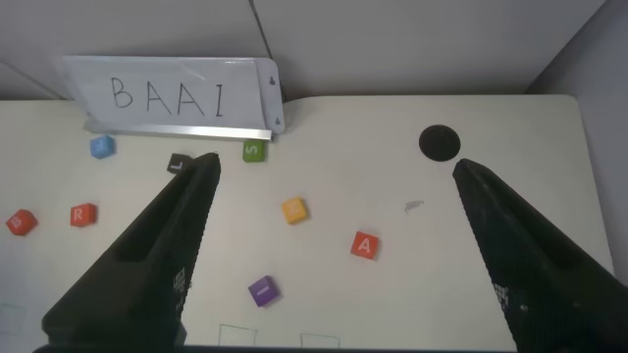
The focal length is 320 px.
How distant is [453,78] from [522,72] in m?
0.099

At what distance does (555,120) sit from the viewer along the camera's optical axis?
0.460 meters

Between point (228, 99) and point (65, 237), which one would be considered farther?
point (65, 237)

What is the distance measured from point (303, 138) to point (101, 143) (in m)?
0.335

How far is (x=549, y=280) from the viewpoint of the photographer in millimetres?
75

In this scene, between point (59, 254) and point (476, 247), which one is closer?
point (476, 247)

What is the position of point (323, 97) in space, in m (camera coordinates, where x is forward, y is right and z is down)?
(0.515, 0.019, -0.134)

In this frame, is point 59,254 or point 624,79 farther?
point 59,254

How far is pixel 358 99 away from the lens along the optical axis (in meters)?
0.506

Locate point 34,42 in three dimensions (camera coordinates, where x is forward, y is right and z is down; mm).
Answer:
(442, -388, -193)

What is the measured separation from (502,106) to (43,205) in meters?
0.745

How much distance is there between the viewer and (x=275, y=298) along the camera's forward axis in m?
0.430

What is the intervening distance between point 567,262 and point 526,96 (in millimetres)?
494

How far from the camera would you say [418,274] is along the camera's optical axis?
41.9 centimetres

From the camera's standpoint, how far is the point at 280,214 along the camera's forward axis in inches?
18.34

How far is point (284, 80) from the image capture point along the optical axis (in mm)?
508

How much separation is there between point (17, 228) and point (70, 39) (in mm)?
304

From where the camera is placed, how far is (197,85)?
0.455 metres

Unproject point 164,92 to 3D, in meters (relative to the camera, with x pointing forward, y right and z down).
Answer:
(0.473, -0.220, -0.131)

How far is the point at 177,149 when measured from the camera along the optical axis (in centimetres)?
51.9

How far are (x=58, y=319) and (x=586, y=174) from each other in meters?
0.567
